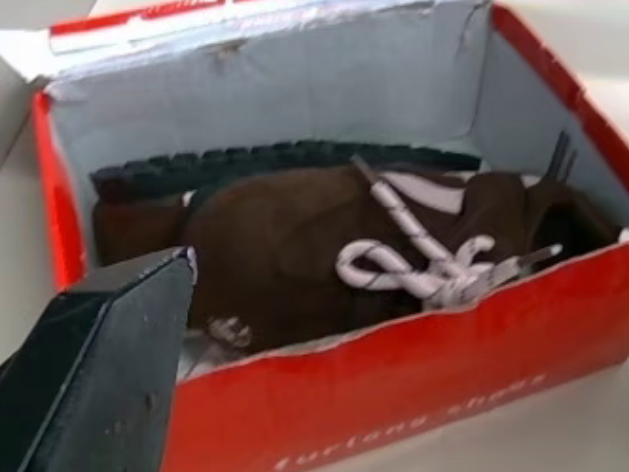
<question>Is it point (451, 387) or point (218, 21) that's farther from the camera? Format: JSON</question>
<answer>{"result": "point (218, 21)"}</answer>
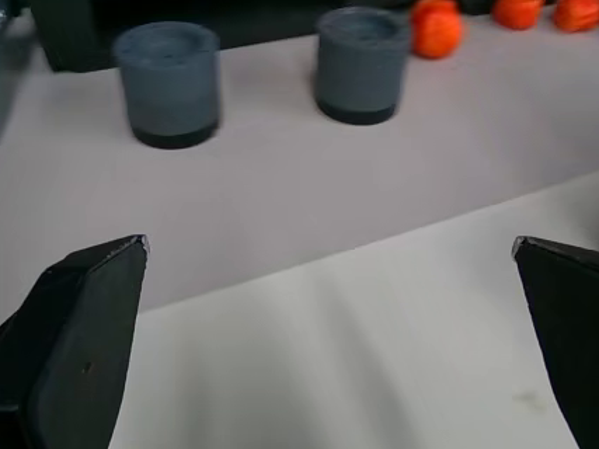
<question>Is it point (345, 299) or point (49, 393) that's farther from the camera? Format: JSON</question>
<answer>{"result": "point (345, 299)"}</answer>
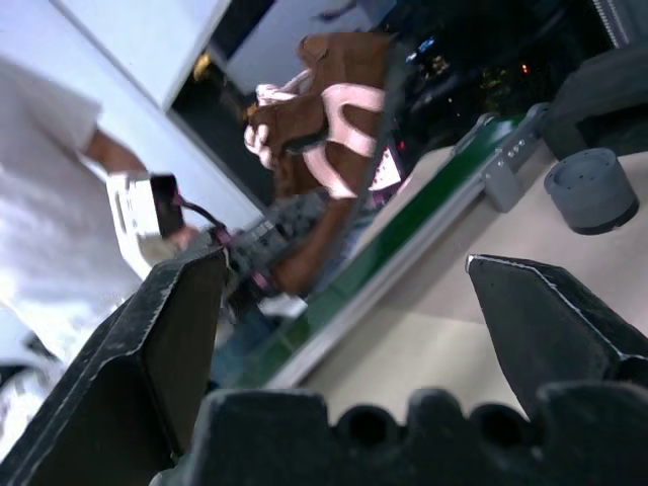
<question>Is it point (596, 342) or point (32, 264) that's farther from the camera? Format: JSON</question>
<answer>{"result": "point (32, 264)"}</answer>
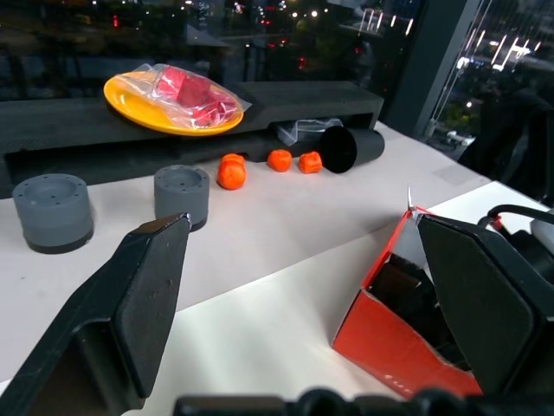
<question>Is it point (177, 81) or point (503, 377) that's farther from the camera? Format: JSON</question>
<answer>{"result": "point (177, 81)"}</answer>
